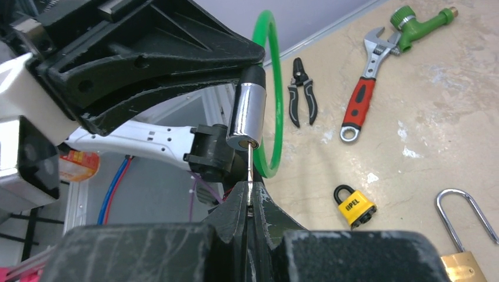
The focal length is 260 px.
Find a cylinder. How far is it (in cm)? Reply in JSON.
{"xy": [245, 130], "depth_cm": 15.1}
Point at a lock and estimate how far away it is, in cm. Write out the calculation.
Location: (358, 208)
Edges: (342, 184), (366, 222)
Size in the image = √((366 - 342)² + (222 - 184)²) = 45 px
True size ≈ 6.6 cm
Depth = focal length · true size / size in the image = 260 · 6.6 / 45 = 38.1 cm
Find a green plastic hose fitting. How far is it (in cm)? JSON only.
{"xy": [415, 29], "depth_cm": 46.0}
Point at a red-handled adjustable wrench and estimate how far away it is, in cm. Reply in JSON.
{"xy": [380, 47], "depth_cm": 48.8}
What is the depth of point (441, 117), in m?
0.404
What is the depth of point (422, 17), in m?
0.488
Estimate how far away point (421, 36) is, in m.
0.464
